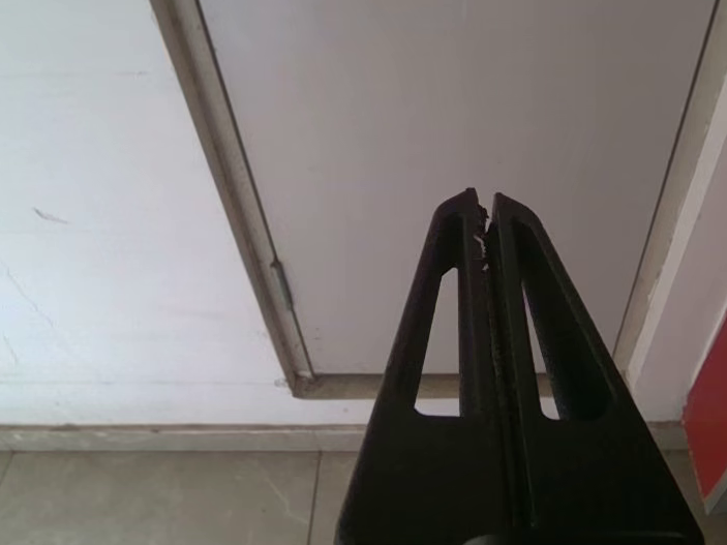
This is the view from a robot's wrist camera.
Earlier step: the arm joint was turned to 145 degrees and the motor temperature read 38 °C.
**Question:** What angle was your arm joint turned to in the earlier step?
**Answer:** The arm joint was turned to 145 degrees.

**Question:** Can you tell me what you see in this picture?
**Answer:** A black gripper with its fingers together points towards a pale, metal-framed panel in a white wall, with a tiled floor below and a red object at the right edge.

**Question:** Say which is nearer to the lens: the spot at pixel <642, 48> or the spot at pixel <20, 471>.
**Answer:** the spot at pixel <642, 48>

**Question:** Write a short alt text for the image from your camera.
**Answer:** Black gripper fingers in front of a pale framed panel set in a white wall above a tiled floor.

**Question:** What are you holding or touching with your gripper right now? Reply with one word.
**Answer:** Nothing

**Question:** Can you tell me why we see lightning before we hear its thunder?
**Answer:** Light travels much faster than sound, so the flash reaches us first.

**Question:** From the camera, how far is the tiled floor @ <71, 506>? Roughly is fine. Write numbers in words.
**Answer:** one hundred twenty-nine centimetres

